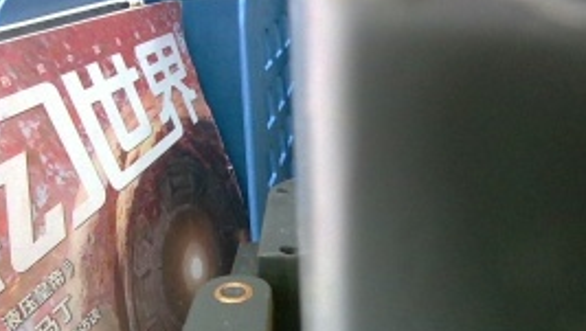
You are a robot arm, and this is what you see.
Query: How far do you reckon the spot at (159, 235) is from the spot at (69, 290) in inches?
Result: approx. 1.8 in
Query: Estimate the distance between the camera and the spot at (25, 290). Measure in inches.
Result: approx. 4.8 in
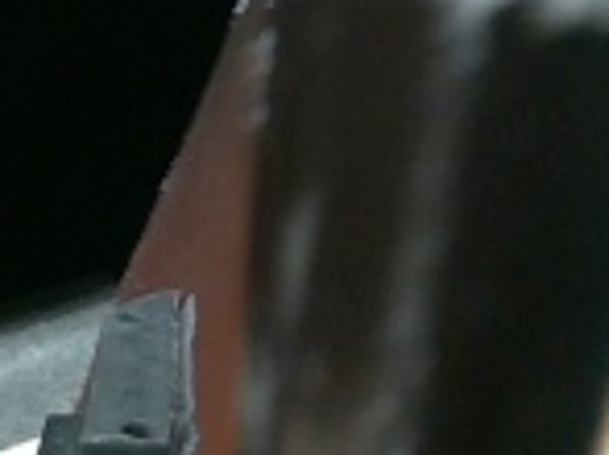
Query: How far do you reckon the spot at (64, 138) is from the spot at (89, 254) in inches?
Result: approx. 9.3 in
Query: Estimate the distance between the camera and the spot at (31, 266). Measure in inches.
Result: approx. 58.8 in
